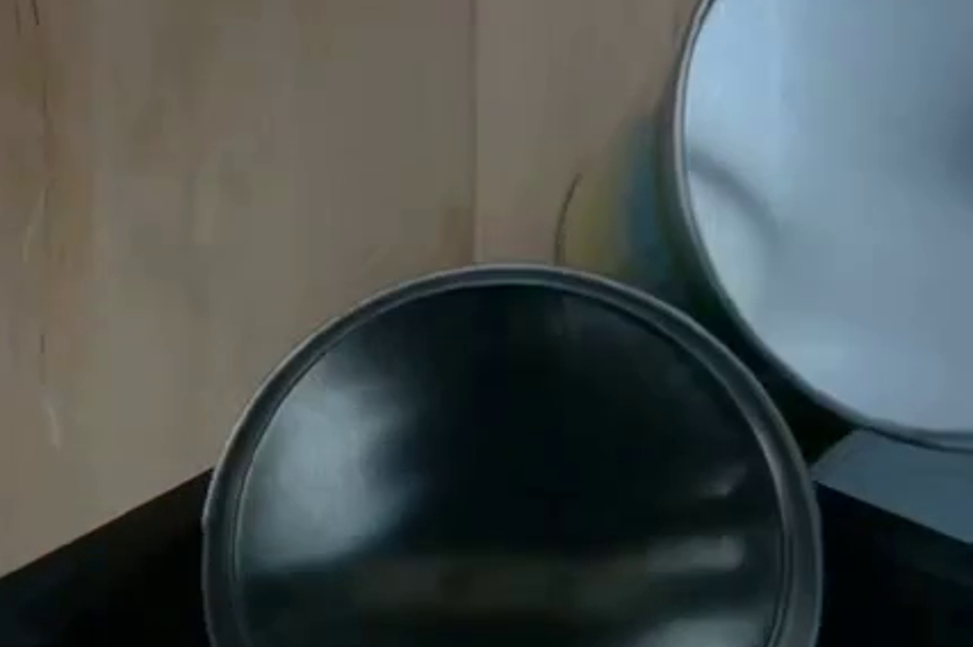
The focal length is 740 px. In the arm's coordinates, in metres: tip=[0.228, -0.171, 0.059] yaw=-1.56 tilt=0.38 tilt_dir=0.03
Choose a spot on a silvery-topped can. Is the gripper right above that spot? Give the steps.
Silvery-topped can: pixel (516, 520)
Spot straight below the gripper: (508, 498)
Offset right in the image ~ -0.001 m
Offset up in the image ~ 0.001 m
Image right, in the arm's axes = (cos(yaw), sin(yaw)) = (cos(-1.56), sin(-1.56)) = (0.011, -1.000)
Image up, in the arm's axes = (-sin(yaw), cos(yaw)) = (1.000, 0.011)
Move = offset right * image right + offset up * image up = -0.001 * (0.011, -1.000) + 0.001 * (1.000, 0.011) = (0.001, 0.001) m
Goal = tip + move = (0.228, -0.171) + (0.001, 0.001) = (0.229, -0.170) m
Length of the move = sqrt(0.001**2 + 0.001**2) = 0.001 m
Lined up (within 0.02 m)? 0.001 < 0.02, so yes
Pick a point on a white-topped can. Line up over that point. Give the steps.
White-topped can: pixel (937, 181)
Spot straight below the gripper: (508, 498)
Offset right in the image ~ 0.042 m
Offset up in the image ~ 0.037 m
Image right, in the arm's axes = (cos(yaw), sin(yaw)) = (cos(-1.56), sin(-1.56)) = (0.011, -1.000)
Image up, in the arm's axes = (-sin(yaw), cos(yaw)) = (1.000, 0.011)
Move = offset right * image right + offset up * image up = 0.042 * (0.011, -1.000) + 0.037 * (1.000, 0.011) = (0.037, -0.042) m
Goal = tip + move = (0.228, -0.171) + (0.037, -0.042) = (0.265, -0.213) m
Length of the move = sqrt(0.037**2 + (-0.042)**2) = 0.056 m
Lined up before moving (within 0.02 m)? 0.056 >= 0.02, so no
